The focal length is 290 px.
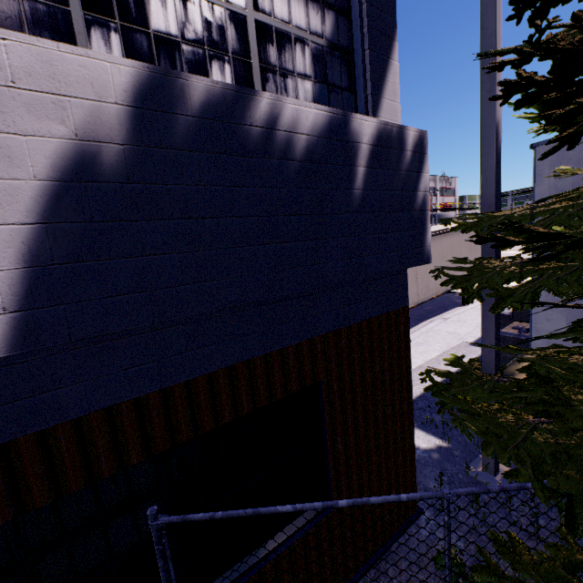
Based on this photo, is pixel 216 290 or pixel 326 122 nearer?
pixel 216 290

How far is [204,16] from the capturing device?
216cm

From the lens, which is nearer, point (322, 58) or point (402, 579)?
point (322, 58)

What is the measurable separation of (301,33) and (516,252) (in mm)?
45210

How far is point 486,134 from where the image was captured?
12.2 feet

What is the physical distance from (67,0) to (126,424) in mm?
2601

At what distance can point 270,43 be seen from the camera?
2477 mm

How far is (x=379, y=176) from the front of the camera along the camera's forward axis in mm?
2885

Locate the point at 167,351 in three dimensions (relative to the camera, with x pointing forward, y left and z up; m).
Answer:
(2.03, 0.87, -0.42)

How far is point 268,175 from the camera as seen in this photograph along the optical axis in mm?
2174

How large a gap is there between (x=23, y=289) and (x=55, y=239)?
29 cm

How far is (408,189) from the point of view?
3170mm

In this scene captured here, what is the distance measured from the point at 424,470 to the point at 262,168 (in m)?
5.22

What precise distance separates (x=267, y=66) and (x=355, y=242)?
1689 millimetres

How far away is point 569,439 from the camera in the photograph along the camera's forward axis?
7.07 ft

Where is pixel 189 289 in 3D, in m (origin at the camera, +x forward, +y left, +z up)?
(1.90, 0.66, 0.01)

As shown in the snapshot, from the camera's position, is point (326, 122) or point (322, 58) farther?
point (322, 58)

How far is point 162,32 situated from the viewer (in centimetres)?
201

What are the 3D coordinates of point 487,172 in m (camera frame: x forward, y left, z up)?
(3.79, -2.55, 1.55)

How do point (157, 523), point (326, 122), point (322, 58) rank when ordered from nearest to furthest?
point (157, 523) < point (326, 122) < point (322, 58)

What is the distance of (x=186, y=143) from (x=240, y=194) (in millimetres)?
452

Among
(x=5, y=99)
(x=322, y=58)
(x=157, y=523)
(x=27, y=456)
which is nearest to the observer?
(x=5, y=99)

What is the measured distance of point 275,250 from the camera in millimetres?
2254
